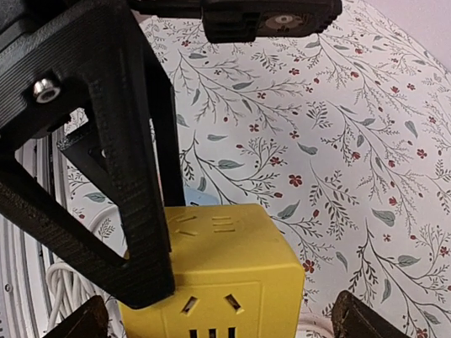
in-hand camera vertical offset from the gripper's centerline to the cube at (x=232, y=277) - Up 1.0 inches.
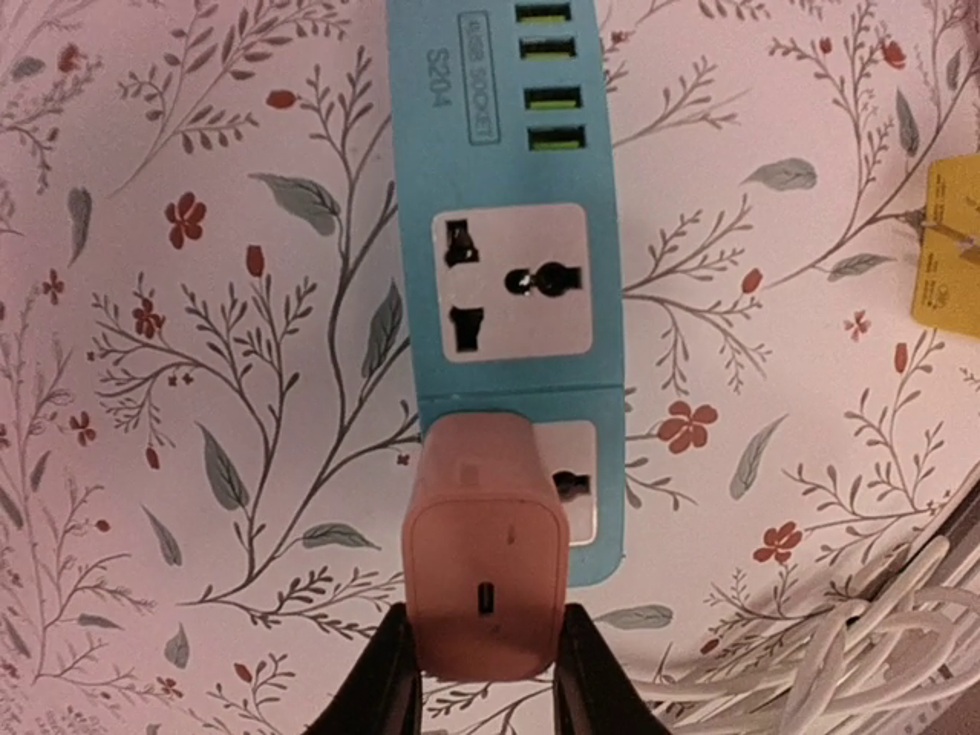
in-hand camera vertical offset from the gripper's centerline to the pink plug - Up 0.9 inches.
